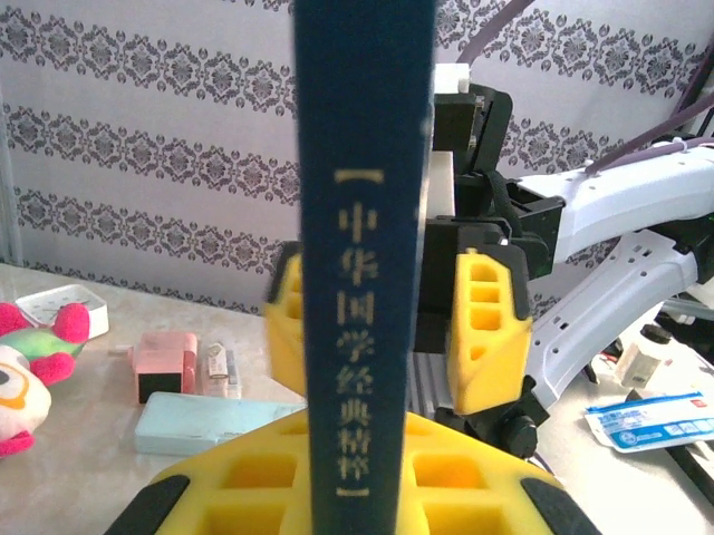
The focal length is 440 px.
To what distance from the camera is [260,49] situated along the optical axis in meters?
0.609

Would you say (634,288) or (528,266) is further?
(634,288)

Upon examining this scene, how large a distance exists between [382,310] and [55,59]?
0.794 m

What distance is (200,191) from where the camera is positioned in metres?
0.703

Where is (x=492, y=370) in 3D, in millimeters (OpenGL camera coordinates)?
(47, -33, -145)

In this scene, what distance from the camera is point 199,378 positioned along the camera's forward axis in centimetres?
54.8

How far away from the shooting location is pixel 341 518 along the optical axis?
5.4cm

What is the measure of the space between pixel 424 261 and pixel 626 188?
0.232 m

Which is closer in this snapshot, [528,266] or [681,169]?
[528,266]

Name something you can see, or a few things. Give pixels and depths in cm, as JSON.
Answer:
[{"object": "light blue case", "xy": [212, 424], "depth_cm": 46.2}, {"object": "blue-white packet", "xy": [652, 421], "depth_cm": 60.0}, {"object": "pink eraser-like block", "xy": [163, 366], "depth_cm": 48.4}]

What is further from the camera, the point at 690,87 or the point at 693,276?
the point at 690,87

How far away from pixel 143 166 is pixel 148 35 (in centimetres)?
19.1

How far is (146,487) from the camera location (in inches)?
2.41

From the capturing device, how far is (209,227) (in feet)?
2.392

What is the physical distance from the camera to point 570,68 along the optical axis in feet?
2.039

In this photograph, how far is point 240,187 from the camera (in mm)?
697

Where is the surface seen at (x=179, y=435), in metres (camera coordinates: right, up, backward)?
(-0.172, -0.166, -0.441)

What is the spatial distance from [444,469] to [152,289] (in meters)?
0.802
